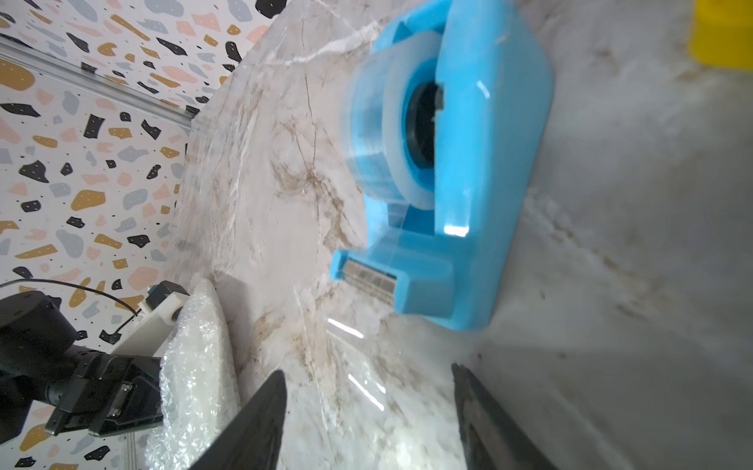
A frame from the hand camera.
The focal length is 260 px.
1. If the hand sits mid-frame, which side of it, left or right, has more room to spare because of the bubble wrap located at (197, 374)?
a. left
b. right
b
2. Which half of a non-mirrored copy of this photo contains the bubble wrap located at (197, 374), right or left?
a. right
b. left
b
